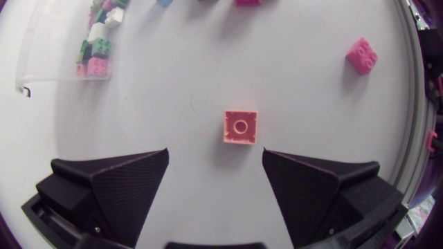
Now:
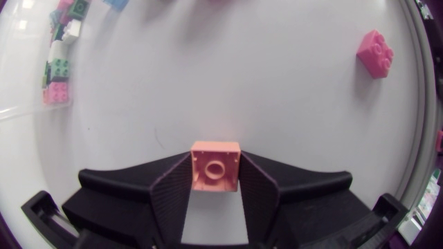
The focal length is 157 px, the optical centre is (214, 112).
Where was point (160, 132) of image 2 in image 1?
[195, 100]
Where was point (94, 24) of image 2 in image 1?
[139, 14]
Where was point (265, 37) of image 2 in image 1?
[277, 39]
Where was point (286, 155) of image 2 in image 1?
[287, 124]
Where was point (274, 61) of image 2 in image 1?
[282, 57]
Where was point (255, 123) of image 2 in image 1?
[266, 97]
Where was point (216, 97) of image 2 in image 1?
[240, 78]
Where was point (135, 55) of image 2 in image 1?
[180, 43]
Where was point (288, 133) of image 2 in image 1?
[289, 107]
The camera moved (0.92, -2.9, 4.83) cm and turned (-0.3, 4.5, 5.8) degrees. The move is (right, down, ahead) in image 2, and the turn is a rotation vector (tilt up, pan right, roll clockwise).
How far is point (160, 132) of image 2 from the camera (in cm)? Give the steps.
Same point in image 1: (195, 100)
Lens distortion: small
With the camera's turn undone = (195, 100) rotated by (0.3, -4.5, -5.8) degrees = (181, 102)
Shift in y = 102 - 132 = -30 px
Pixels from centre = 102 - 112 = -10 px
Depth = (focal length * move down - pixels from centre * move ahead) / shift = (157 * (-2.9) - (-10) * 4.83) / (-30) = (-455.3 - (-48.3)) / (-30) = -407 / (-30) = 13.6 cm
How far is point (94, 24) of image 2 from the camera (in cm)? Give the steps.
Same point in image 1: (139, 14)
Lens distortion: too large to triangulate
Depth ~ 14.7 cm
